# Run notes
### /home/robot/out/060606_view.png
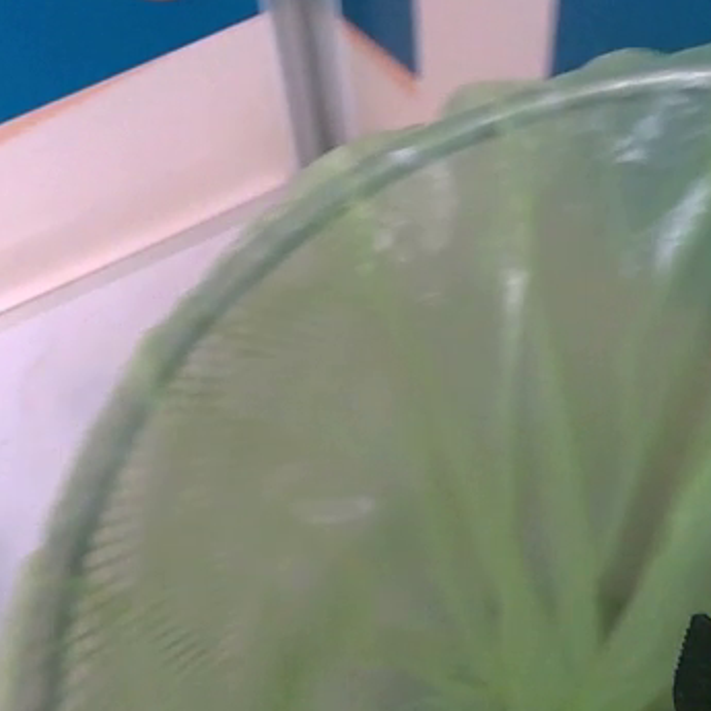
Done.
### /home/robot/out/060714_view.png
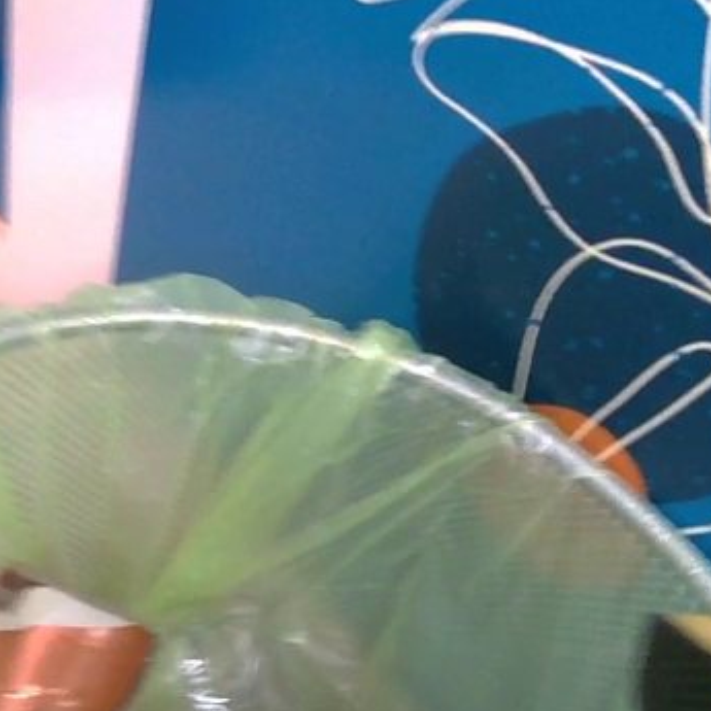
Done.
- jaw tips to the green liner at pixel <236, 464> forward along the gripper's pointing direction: 14.5 centimeters
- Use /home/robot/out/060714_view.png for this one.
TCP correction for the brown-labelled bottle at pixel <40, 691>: left by 6.8 centimeters, down by 11.4 centimeters
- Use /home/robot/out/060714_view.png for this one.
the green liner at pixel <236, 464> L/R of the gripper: left
